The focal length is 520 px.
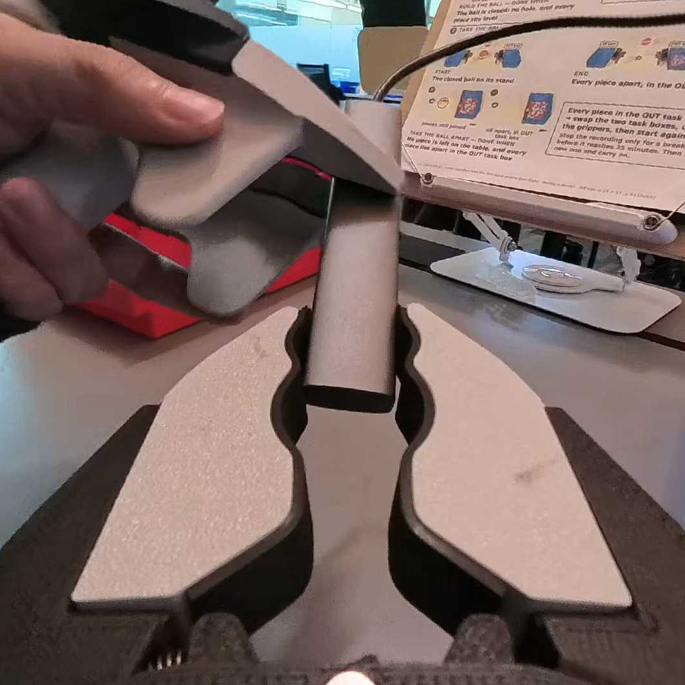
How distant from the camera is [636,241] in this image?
38.8 centimetres

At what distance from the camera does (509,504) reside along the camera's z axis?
0.075 metres

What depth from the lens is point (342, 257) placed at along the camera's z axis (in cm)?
13.7

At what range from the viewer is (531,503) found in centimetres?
7.5

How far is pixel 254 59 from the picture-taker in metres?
0.140

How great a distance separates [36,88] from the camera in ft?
0.445

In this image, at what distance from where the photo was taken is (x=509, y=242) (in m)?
0.599

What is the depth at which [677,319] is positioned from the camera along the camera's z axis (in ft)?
1.589
